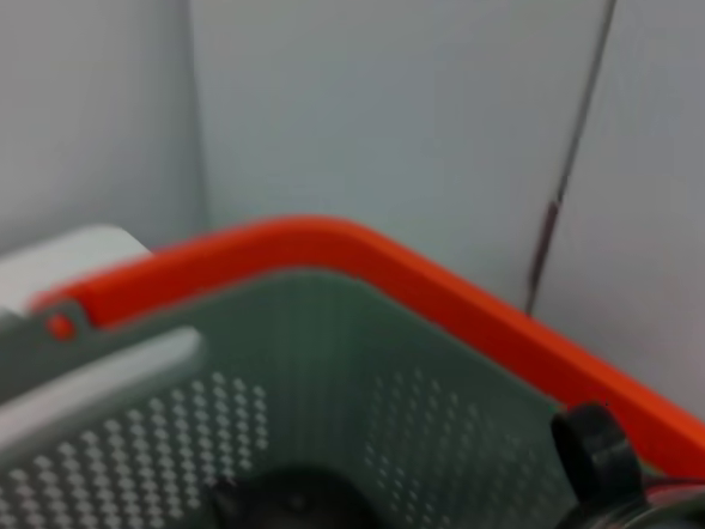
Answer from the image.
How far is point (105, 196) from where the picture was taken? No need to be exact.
67 cm
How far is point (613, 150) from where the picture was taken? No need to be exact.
42 cm
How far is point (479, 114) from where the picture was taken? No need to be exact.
44 cm
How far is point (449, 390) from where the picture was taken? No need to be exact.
33 cm
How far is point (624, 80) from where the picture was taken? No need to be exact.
40 cm
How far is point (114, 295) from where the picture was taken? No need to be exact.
30 cm
